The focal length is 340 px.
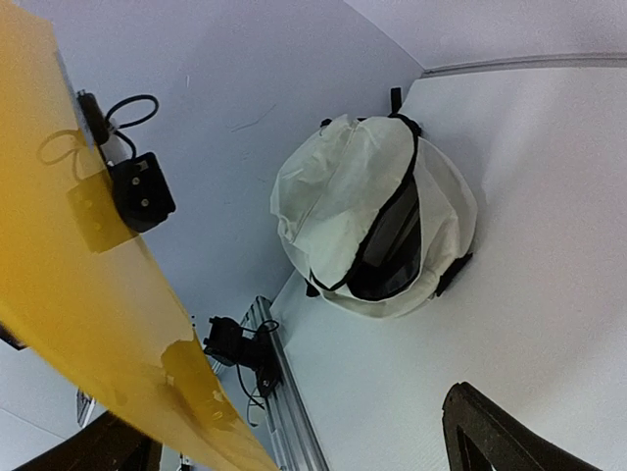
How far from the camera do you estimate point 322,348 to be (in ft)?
1.946

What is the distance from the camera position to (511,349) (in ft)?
0.980

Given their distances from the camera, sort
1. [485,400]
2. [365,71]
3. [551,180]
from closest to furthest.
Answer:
[485,400] → [551,180] → [365,71]

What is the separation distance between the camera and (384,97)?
79.5cm

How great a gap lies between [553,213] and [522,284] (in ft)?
0.303

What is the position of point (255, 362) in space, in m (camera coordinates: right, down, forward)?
(-0.111, 0.273, 0.692)

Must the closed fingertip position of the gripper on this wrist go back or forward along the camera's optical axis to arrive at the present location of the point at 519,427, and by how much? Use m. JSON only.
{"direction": "back", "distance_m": 0.029}

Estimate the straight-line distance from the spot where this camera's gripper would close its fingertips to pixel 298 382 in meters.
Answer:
0.558

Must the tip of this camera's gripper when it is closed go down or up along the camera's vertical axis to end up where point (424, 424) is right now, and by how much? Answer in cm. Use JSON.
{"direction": "down", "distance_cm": 17.1}

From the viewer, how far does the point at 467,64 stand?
62.3 cm

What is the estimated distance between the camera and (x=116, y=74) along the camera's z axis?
61.4cm

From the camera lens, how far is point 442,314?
408 mm

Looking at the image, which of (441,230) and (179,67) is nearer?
(441,230)

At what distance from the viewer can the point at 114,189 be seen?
23.9 centimetres

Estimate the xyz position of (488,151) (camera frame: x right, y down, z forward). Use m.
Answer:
(0.281, -0.130, 0.459)

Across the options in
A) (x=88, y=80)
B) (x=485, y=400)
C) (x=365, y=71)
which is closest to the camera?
(x=485, y=400)

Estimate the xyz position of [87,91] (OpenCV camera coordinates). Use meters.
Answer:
(-0.496, -0.327, 0.608)

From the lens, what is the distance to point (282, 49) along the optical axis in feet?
2.289

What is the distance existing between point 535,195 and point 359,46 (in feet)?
1.926

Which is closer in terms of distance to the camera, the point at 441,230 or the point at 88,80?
the point at 441,230

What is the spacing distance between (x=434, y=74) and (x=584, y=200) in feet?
1.881

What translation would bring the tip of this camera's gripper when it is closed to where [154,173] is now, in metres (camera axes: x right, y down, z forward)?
(-0.150, -0.112, 0.207)

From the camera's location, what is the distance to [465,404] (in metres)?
0.086

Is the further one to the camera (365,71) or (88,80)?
(365,71)

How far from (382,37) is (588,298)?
0.756 m

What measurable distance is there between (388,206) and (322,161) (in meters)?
0.199

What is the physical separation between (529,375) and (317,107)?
694 mm
